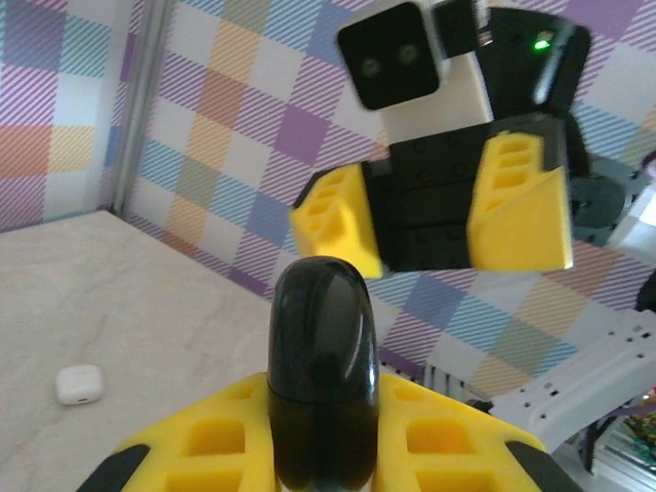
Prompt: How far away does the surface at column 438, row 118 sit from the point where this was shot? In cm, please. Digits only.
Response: 20.3

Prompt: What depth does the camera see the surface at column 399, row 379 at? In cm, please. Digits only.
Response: 8.3

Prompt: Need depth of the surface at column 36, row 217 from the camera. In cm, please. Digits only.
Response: 71.8

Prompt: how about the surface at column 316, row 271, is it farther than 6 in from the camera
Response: No

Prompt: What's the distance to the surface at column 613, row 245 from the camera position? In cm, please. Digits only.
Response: 29.6

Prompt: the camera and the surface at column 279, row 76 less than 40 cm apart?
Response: No

